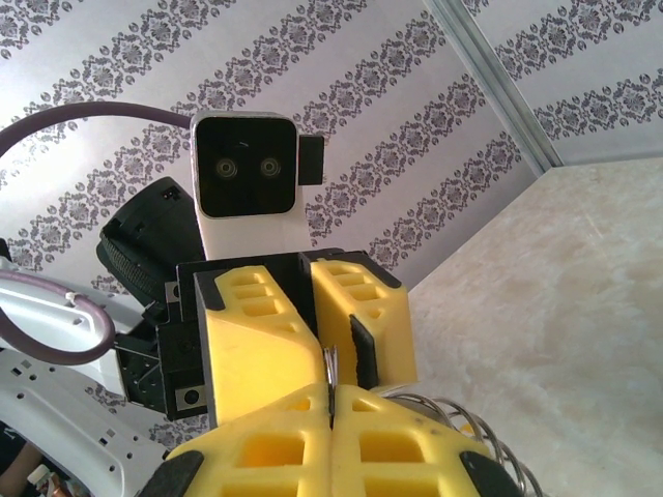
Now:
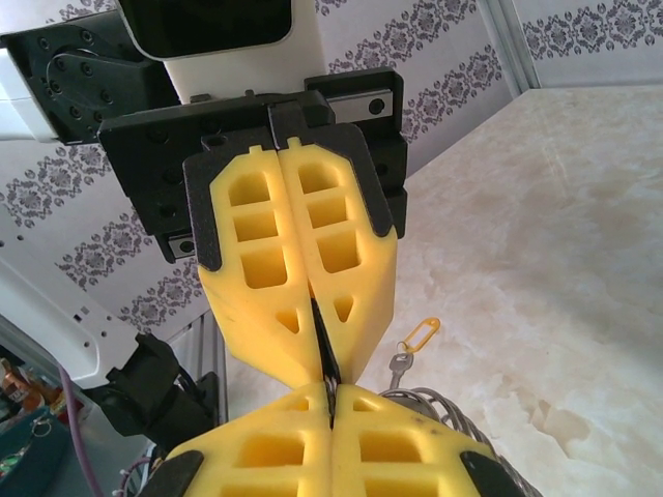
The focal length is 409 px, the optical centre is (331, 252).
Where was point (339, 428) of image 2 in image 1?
on the gripper
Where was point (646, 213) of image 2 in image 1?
out of view
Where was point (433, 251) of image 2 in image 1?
[468, 344]
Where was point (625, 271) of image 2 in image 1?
out of view
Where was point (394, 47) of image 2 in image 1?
[411, 145]
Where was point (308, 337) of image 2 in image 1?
moved
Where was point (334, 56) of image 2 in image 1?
[354, 160]
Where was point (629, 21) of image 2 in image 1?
[637, 99]
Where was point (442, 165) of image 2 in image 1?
[472, 250]
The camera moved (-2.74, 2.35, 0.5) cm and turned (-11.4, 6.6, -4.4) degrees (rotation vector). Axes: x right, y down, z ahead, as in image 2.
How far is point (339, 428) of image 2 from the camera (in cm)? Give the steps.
Same point in image 1: it moves with the camera, so can't triangulate
Estimated depth ≈ 7.0 cm
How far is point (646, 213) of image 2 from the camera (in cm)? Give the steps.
Same point in image 1: out of view, so can't triangulate
Estimated depth ≈ 38.2 cm
